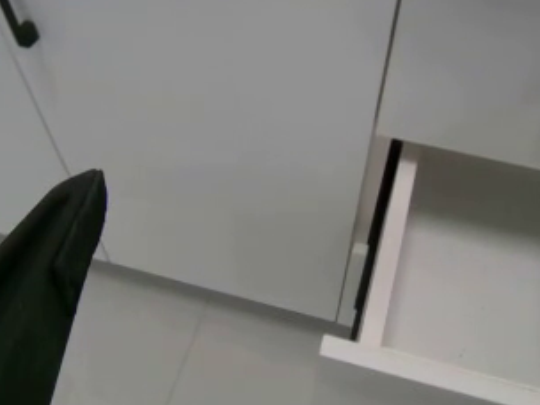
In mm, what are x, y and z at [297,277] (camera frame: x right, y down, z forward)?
(39, 105, 801)

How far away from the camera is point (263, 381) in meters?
0.942

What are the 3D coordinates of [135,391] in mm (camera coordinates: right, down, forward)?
(-217, 307, 933)

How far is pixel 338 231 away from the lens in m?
0.682

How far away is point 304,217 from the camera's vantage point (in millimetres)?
679

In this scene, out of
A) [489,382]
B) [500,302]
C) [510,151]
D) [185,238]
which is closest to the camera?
[489,382]

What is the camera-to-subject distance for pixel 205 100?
1.882 ft

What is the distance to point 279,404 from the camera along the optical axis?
92.0cm

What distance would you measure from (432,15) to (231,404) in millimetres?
701

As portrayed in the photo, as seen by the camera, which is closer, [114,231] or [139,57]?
[139,57]

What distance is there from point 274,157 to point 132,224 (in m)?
0.302

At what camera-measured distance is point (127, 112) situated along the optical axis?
0.626 metres

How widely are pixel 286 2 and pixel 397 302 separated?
0.348 metres

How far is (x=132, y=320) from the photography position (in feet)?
3.309

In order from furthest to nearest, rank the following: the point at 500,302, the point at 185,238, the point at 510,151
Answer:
1. the point at 185,238
2. the point at 500,302
3. the point at 510,151

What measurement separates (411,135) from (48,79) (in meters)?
0.381

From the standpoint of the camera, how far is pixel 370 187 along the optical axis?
0.597 metres

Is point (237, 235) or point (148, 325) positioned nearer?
point (237, 235)

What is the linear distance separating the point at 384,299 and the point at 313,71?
8.19 inches

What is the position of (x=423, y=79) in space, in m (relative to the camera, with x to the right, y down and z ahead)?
(0.126, -0.101, 0.473)

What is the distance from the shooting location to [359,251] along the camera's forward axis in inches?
27.32

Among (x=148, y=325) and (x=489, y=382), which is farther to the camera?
(x=148, y=325)

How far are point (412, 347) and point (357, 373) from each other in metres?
0.203
